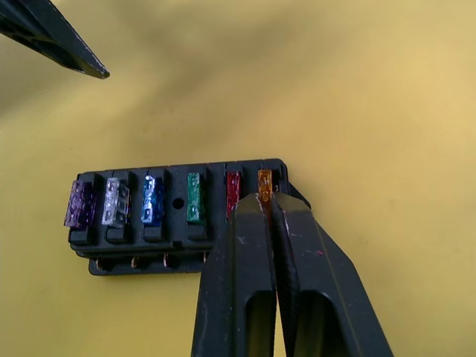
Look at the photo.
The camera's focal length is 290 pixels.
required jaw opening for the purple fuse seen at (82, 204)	1.1 centimeters
